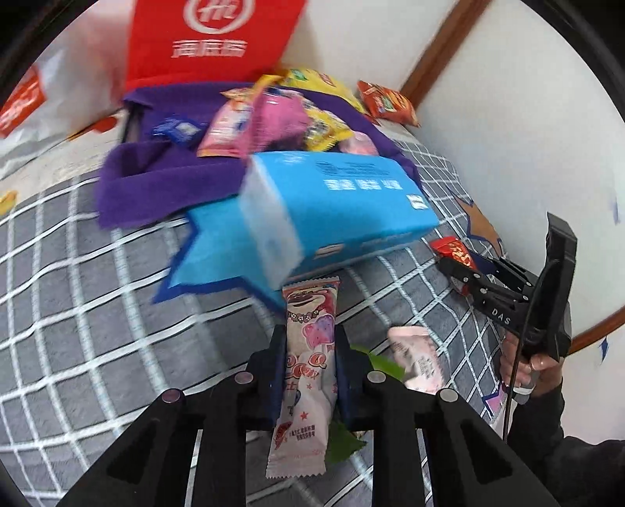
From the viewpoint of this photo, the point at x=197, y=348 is 13 cm away.
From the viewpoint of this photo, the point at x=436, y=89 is 47 cm away.
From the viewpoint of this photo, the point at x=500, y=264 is 22 cm away.
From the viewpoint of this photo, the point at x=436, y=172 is 40 cm away.
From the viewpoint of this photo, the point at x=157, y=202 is 14 cm away.
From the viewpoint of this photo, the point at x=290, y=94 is 17 cm away.
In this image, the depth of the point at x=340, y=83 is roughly 39 cm.
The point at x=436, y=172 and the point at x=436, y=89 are 36 cm apart.
